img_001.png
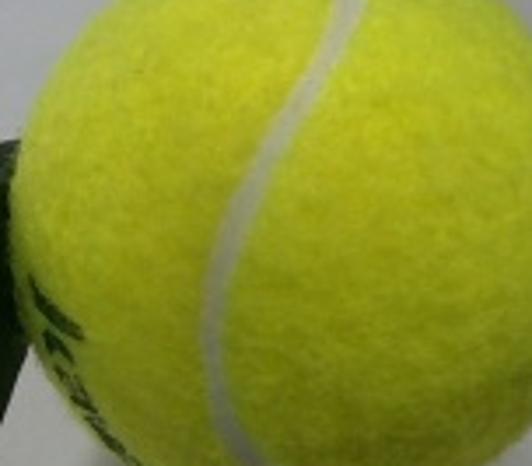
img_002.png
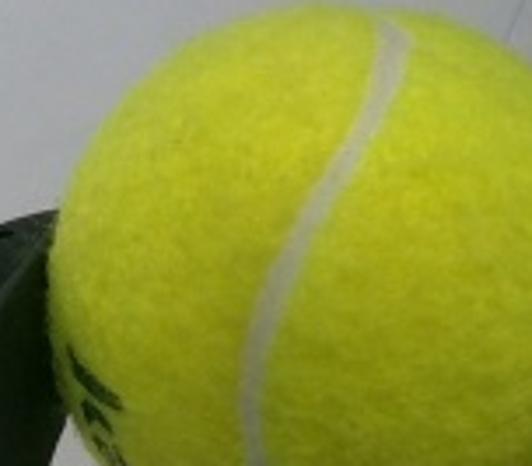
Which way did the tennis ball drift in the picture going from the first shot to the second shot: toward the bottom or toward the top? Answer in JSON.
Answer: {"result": "toward the bottom"}
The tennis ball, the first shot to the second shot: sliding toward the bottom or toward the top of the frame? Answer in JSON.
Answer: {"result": "toward the bottom"}
